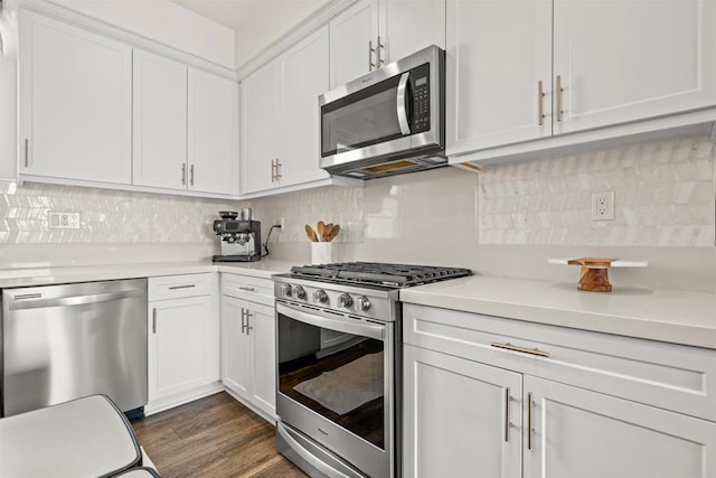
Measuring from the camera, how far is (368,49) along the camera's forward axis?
192 cm

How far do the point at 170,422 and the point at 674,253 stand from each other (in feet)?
8.60

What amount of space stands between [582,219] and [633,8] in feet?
2.45

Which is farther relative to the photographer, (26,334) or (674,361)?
(26,334)

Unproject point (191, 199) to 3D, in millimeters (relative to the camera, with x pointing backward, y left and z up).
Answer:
(-3029, 1377, 325)

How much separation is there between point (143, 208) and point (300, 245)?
1.21 meters

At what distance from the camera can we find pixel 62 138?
2.20 metres

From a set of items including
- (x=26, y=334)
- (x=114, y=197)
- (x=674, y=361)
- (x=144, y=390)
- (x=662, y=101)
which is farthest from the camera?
(x=114, y=197)

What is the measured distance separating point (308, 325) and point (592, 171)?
139 centimetres

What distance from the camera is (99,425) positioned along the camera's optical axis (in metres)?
0.94

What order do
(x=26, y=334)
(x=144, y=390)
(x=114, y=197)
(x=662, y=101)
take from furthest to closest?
1. (x=114, y=197)
2. (x=144, y=390)
3. (x=26, y=334)
4. (x=662, y=101)

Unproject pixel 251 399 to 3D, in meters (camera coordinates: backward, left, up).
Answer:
(-2.22, 0.65, -0.97)

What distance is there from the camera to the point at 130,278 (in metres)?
2.12

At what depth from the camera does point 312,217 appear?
9.03 feet

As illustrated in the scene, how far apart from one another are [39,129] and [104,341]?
1.29 metres

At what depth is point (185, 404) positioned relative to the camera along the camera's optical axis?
239 centimetres

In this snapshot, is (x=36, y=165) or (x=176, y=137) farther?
(x=176, y=137)

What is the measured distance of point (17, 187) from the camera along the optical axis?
227 cm

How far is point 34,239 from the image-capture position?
7.57 ft

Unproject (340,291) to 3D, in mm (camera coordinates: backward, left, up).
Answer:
(-1535, 73, -221)

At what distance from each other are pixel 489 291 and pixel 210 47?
2.91m

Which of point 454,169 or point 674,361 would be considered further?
point 454,169

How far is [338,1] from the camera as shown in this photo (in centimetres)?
203
